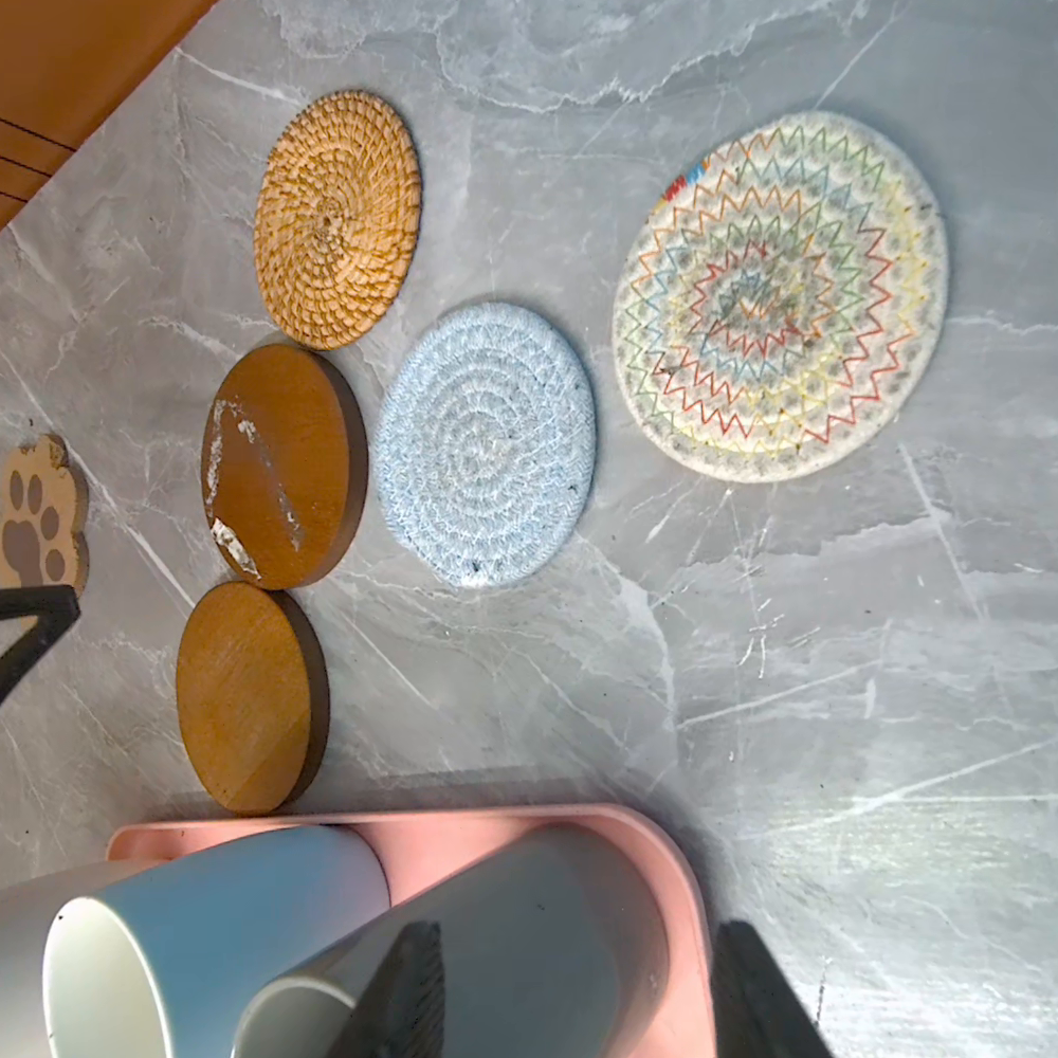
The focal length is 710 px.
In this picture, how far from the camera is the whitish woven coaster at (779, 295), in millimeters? Around 221 mm.
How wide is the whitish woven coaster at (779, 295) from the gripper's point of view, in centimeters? Roughly 10.4 cm.
